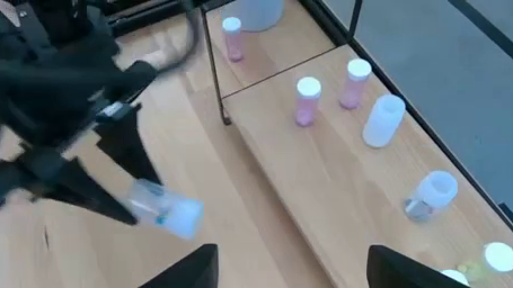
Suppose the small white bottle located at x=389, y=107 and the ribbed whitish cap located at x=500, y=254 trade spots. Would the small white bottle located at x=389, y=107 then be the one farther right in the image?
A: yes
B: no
A: yes
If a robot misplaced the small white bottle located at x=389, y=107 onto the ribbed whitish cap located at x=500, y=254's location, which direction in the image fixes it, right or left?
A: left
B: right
A: left
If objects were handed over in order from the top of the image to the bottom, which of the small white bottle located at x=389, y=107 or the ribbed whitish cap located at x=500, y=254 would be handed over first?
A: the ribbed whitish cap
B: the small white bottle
B: the small white bottle
